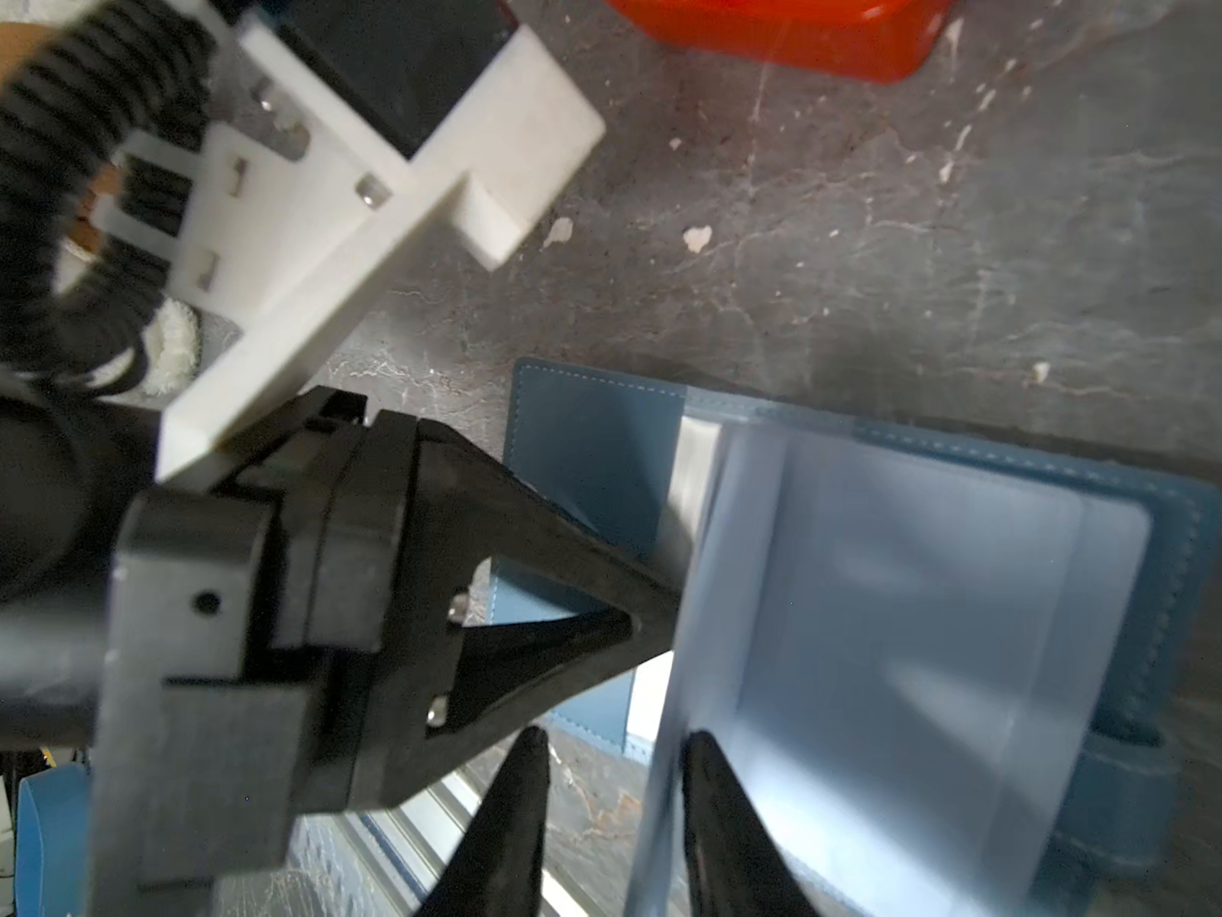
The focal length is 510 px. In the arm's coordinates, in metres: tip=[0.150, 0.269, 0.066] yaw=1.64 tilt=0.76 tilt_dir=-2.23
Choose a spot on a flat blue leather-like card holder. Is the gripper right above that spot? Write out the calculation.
Flat blue leather-like card holder: pixel (589, 453)
Where the gripper would land: (730, 658)
Error right in the image: about -0.039 m
Error up in the image: about 0.053 m
Image right, in the arm's axes = (cos(yaw), sin(yaw)) = (cos(1.64), sin(1.64)) = (-0.069, 0.998)
Image up, in the arm's axes = (-sin(yaw), cos(yaw)) = (-0.998, -0.069)
Move = error right * image right + error up * image up = -0.039 * (-0.069, 0.998) + 0.053 * (-0.998, -0.069) = (-0.050, -0.043) m
Goal = tip + move = (0.150, 0.269) + (-0.050, -0.043) = (0.100, 0.226) m
Length of the move = sqrt((-0.050)^2 + (-0.043)^2) = 0.066 m
Lined up (within 0.02 m)? 0.066 >= 0.02, so no
